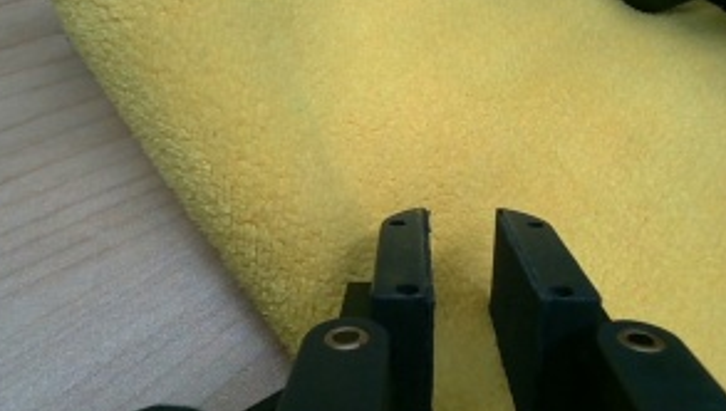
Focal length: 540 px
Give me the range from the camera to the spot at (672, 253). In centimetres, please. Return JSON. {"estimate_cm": 11.0}
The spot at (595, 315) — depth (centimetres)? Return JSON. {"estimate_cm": 6.9}
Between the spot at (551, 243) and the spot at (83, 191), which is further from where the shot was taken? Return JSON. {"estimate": "spot at (83, 191)"}
